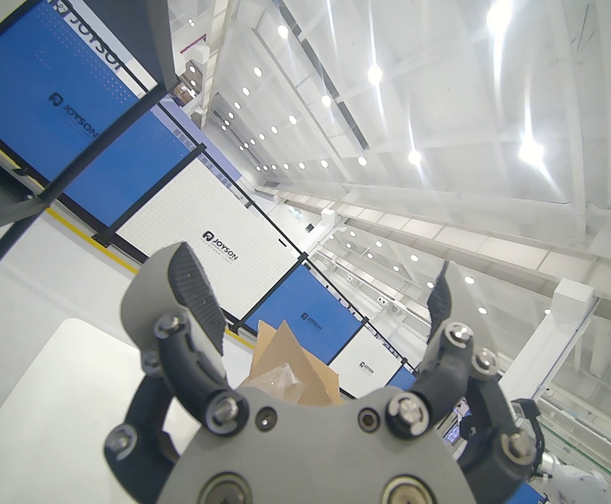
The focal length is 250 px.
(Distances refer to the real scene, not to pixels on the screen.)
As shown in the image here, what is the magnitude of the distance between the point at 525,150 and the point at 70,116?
8397 mm

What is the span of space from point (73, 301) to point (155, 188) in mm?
1119

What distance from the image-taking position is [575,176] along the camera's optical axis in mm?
5079

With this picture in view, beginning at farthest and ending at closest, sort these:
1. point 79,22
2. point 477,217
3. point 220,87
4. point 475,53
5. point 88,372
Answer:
point 220,87 > point 477,217 > point 475,53 > point 79,22 > point 88,372

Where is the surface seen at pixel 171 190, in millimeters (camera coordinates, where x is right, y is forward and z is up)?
(-1173, 2156, 540)

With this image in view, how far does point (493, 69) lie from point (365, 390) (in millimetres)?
7180

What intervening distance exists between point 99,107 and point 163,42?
219.2 cm

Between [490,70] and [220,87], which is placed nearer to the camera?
[490,70]

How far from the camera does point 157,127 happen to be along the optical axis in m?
1.99

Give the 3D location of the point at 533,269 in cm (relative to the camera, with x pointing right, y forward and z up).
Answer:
(652.0, 642.1, -50.4)

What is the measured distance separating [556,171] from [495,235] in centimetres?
278.1

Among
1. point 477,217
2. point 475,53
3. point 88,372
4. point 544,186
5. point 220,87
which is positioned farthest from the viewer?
point 220,87

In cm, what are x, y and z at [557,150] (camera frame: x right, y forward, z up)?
(594.5, 503.1, 240.2)

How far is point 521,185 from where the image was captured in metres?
6.31

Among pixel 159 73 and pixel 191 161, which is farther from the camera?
pixel 191 161

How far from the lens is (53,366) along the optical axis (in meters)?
0.35

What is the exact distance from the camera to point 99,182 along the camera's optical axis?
1.95 meters

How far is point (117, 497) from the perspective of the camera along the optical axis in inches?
11.23

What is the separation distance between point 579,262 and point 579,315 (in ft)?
5.14

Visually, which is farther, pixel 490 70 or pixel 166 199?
pixel 490 70

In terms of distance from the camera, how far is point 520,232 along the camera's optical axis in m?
7.25

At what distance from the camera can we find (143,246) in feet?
7.24

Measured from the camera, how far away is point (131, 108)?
47.0 centimetres
